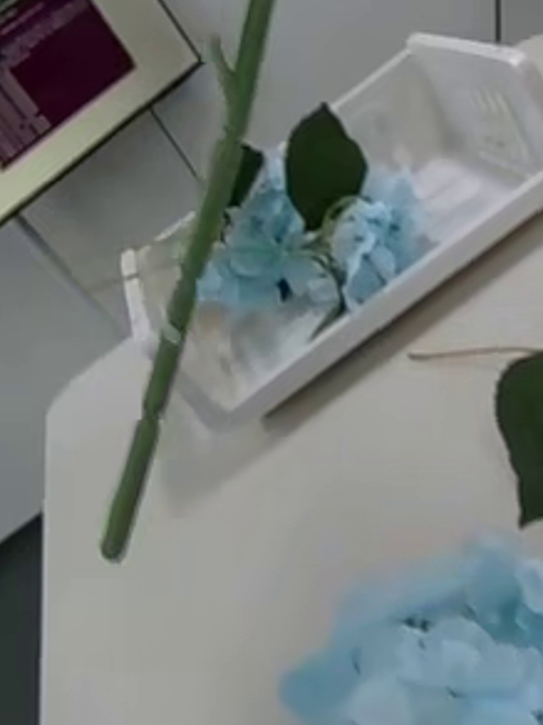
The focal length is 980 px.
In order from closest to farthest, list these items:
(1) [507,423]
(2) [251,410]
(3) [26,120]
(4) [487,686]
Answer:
(4) [487,686] → (1) [507,423] → (2) [251,410] → (3) [26,120]

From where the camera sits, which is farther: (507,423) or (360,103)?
(360,103)

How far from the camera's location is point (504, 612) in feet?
1.219

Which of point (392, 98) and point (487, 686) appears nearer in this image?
point (487, 686)

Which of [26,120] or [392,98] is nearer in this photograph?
[392,98]

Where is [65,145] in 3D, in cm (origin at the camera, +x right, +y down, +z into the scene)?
(-45.5, -48.3, 218.3)

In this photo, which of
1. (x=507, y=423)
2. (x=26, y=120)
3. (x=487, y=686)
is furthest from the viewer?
(x=26, y=120)

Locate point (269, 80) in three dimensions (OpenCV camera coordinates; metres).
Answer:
(-0.005, -0.704, 2.424)

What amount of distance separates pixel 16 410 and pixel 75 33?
3.349 feet

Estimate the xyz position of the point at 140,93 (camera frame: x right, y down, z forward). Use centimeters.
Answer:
(-30.2, -62.2, 225.7)

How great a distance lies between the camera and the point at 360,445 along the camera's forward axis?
67.3cm

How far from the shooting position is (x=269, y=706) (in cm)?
53.1

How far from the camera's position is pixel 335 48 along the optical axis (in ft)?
7.971

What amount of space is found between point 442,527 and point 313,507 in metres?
0.119

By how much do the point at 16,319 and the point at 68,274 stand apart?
18.8 cm

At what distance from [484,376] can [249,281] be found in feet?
0.939

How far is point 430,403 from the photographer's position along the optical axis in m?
0.660

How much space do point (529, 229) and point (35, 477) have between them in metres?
2.212

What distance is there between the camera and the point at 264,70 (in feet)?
7.922

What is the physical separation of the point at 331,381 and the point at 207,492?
129 mm

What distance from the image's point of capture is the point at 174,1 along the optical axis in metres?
2.308

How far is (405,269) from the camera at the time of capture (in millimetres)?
774

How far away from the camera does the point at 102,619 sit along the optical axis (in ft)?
2.326
